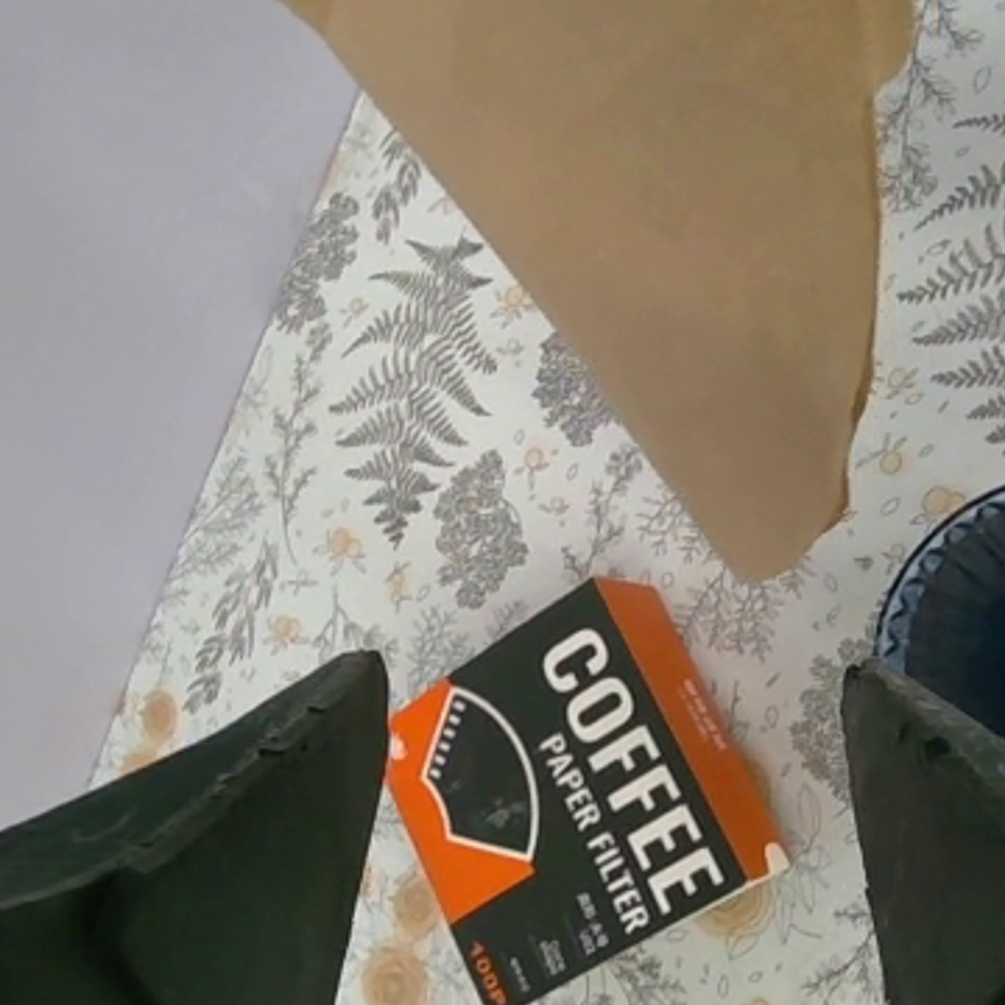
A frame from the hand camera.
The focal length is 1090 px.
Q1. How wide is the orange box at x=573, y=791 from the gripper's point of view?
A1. About 135 mm, judging by the image.

